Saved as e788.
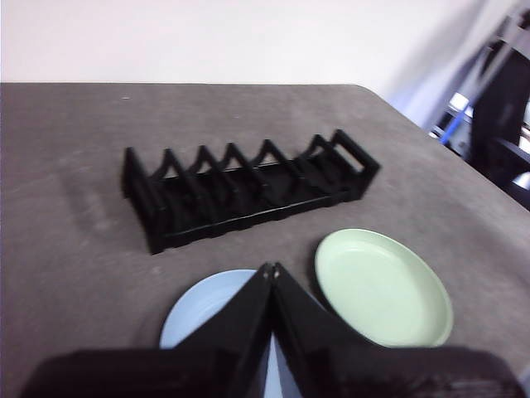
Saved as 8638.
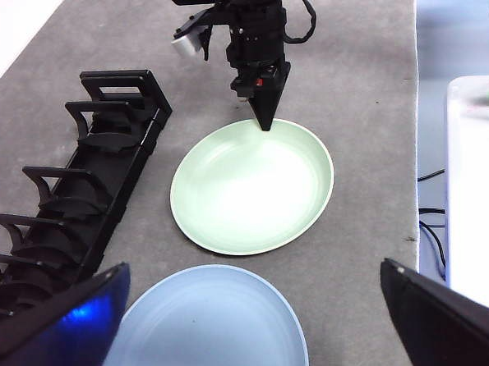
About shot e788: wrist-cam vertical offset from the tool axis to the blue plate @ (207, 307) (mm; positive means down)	+192
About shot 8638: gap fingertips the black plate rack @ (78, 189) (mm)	445
